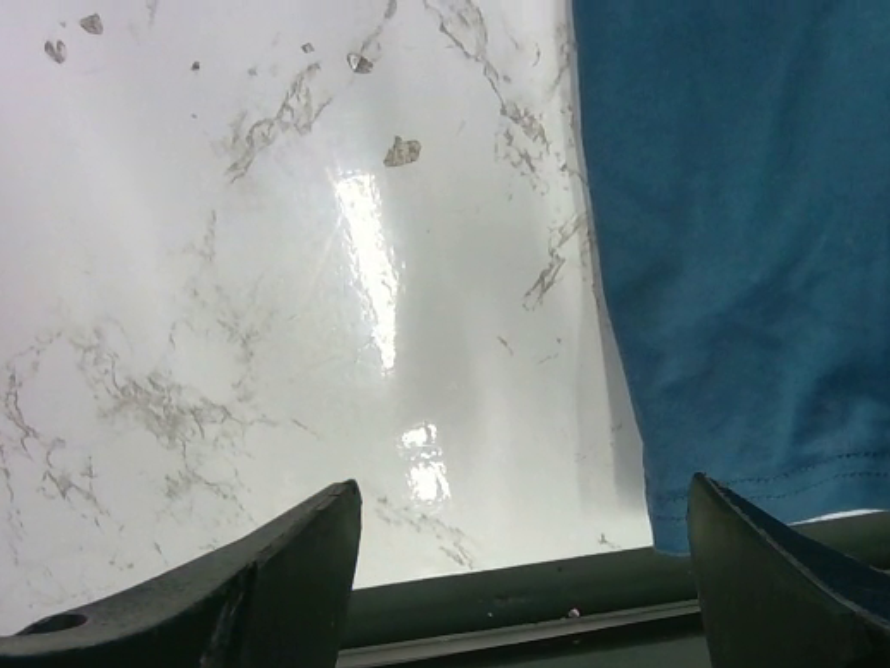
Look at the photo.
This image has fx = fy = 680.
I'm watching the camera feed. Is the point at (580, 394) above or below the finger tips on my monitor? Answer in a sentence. In the photo, the point at (580, 394) is above the finger tips.
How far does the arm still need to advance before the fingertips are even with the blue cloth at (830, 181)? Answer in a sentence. Measured along the approach axis, the fingertips are short of the blue cloth at (830, 181) by 93 millimetres.
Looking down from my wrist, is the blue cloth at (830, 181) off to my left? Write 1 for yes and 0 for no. 0
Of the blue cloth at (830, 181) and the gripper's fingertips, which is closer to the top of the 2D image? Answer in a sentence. The blue cloth at (830, 181) is closer to the top edge than the gripper's fingertips.
